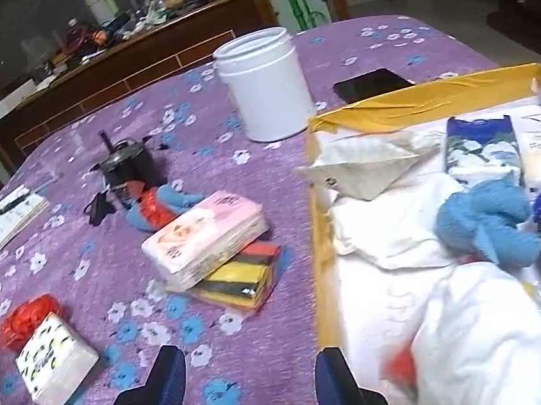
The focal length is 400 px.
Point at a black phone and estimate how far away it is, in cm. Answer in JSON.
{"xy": [379, 82], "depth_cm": 42.3}
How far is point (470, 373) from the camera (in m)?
0.130
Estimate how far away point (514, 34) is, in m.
2.015
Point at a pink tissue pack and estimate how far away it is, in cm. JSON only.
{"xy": [211, 232], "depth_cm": 26.1}
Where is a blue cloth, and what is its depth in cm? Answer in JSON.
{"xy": [478, 221], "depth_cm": 17.6}
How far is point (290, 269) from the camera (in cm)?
26.7
